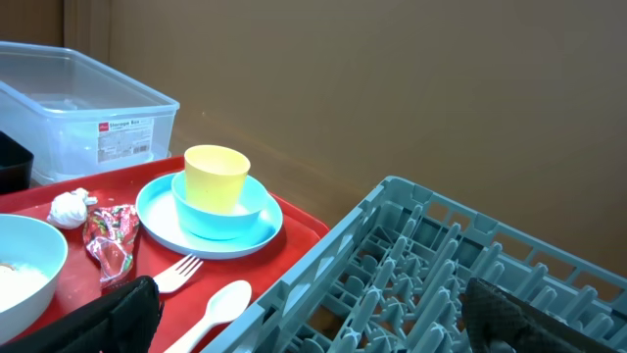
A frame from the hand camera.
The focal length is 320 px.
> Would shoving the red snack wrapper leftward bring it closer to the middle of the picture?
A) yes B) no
B
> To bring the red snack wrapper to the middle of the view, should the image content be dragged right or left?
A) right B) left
A
